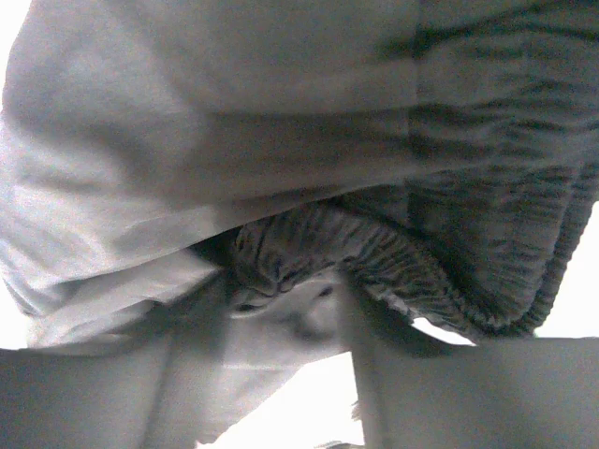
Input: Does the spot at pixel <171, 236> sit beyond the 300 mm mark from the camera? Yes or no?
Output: No
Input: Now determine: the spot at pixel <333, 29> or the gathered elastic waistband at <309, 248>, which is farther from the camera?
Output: That would be the gathered elastic waistband at <309, 248>.
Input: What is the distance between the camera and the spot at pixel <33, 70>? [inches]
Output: It's about 4.1 in away.
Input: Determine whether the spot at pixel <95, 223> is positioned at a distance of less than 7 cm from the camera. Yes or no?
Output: No
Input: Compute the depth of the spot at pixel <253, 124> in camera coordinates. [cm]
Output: 11.1 cm, roughly.
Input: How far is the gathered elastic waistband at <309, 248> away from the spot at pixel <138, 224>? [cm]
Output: About 6.2 cm, straight-line.
